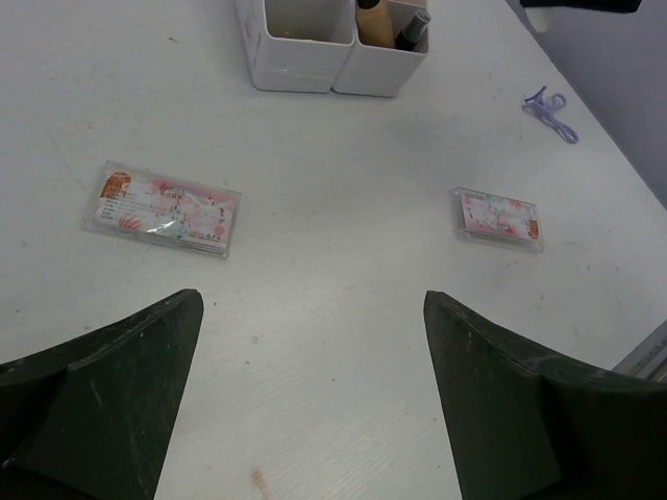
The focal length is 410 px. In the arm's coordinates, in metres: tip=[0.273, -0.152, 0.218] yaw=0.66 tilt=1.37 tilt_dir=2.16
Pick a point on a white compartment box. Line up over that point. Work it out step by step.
White compartment box: pixel (297, 41)
Where the gripper would land: (231, 384)
Offset right in the picture ≈ 0.017 m
Offset up in the picture ≈ 0.309 m
Picture right, in the arm's axes = (cos(yaw), sin(yaw)) = (cos(0.66), sin(0.66)) = (0.790, 0.613)
Picture up, in the arm's axes = (-sin(yaw), cos(yaw)) = (-0.613, 0.790)
Move = offset right × picture right + offset up × picture up = 0.017 × (0.790, 0.613) + 0.309 × (-0.613, 0.790) = (-0.176, 0.255) m
Goal = tip + move = (0.273, -0.152) + (-0.176, 0.255) = (0.097, 0.103) m
Distance to move = √((-0.176)² + 0.255²) = 0.310 m
Lined up before the move (within 0.02 m)? 0.310 ≥ 0.02, so no
